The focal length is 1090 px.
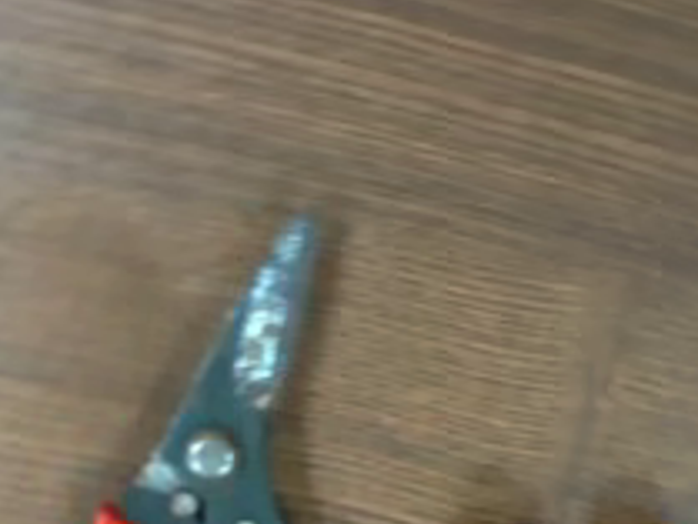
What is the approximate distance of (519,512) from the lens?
0.257 meters

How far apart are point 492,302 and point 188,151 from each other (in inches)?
3.07

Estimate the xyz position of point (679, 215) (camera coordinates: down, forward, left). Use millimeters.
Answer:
(-11, 254, -79)

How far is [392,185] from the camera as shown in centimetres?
25.4

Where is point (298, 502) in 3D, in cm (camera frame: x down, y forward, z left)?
(5.8, 25.7, 1.2)

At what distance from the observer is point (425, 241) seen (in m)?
0.255

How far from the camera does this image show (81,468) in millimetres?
257

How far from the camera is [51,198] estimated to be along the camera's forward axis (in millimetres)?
255

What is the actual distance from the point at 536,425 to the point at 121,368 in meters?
0.099

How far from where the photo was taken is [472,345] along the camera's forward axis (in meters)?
0.255

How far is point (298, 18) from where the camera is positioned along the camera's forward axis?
0.831 ft

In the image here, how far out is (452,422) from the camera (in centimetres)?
25.6

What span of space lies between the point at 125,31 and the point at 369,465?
11.4 centimetres

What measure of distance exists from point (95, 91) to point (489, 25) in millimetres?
91

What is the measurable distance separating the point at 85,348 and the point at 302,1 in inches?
3.69

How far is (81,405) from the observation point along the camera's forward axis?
0.257 m

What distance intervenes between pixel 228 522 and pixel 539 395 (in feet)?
0.258

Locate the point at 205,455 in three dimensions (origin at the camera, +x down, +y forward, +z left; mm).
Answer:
(43, 242, 31)
